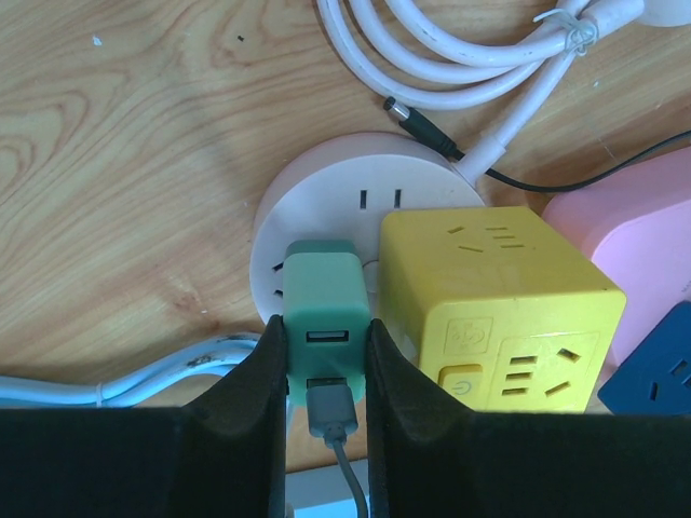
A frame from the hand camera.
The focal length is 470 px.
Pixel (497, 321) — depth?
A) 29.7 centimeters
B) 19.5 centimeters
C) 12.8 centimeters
C
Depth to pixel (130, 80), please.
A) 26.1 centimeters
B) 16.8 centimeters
B
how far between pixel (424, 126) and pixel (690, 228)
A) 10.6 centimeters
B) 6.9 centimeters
A
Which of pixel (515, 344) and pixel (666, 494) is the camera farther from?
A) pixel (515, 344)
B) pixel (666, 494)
A
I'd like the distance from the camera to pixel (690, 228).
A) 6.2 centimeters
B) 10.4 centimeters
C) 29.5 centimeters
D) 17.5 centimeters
D
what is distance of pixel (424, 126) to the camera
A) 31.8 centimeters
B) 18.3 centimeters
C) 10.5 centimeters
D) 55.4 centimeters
B
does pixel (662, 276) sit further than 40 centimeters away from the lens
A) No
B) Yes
A
